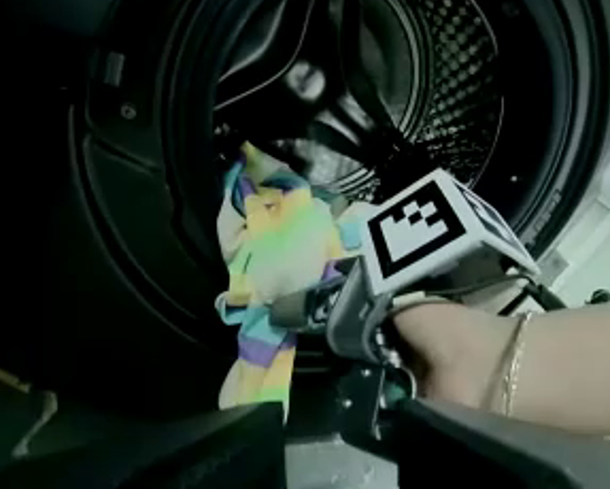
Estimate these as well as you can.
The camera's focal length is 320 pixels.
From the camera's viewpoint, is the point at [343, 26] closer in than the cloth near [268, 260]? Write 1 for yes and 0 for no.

0

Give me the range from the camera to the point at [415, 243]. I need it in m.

0.164 meters

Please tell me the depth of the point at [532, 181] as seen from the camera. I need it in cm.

29.4 centimeters

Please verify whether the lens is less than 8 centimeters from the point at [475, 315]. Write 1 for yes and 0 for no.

0

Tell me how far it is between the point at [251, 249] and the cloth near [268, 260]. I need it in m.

0.017 meters

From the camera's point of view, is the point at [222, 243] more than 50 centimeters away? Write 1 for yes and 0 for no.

0

